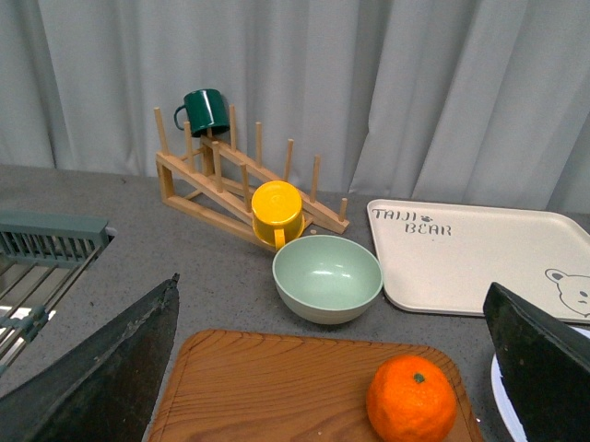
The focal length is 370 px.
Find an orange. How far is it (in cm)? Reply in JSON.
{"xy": [410, 395], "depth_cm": 29.8}
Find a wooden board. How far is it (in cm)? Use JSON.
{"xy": [241, 386], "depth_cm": 36.9}
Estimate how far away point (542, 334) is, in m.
0.08
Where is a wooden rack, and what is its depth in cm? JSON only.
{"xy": [216, 184], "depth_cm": 58.7}
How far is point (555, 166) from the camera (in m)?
0.69
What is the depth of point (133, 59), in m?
0.64
